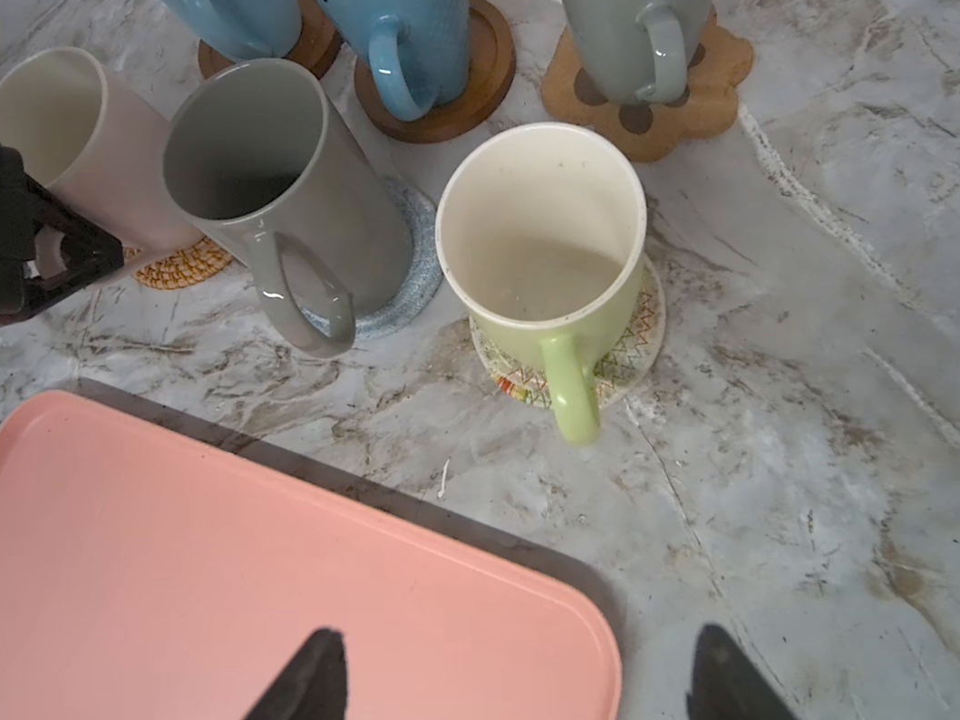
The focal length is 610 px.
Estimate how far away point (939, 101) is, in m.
0.34
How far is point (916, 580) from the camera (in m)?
0.27
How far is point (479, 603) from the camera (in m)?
0.29
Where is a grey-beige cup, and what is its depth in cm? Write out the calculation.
Position in the image: (309, 250)
Endpoints: (230, 252), (359, 148)
Size in pixels = sqrt((359 - 230)^2 + (252 - 148)^2) = 166 px
True size ≈ 7.0 cm
Depth = focal length * true size / size in pixels = 610 * 7.0 / 166 = 25.7 cm
